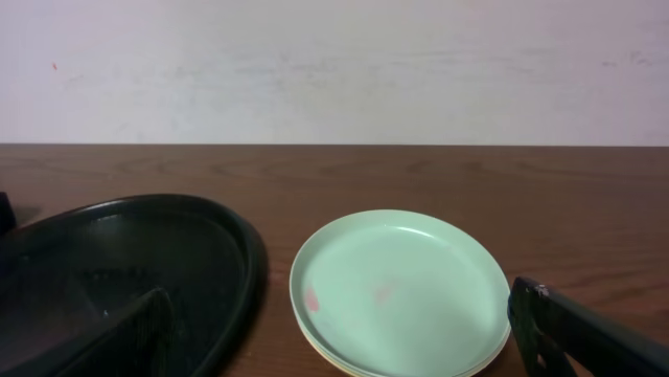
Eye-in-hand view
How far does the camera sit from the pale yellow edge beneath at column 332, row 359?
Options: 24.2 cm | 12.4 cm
24.2 cm
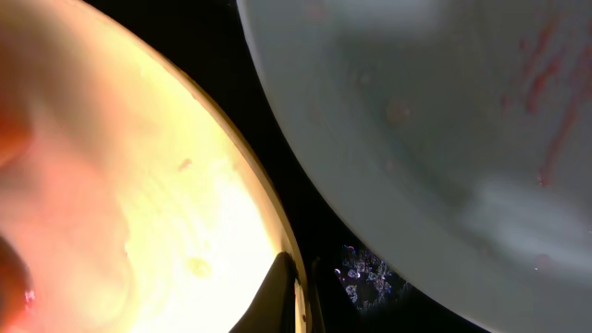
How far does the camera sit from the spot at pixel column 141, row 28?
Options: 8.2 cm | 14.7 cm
8.2 cm
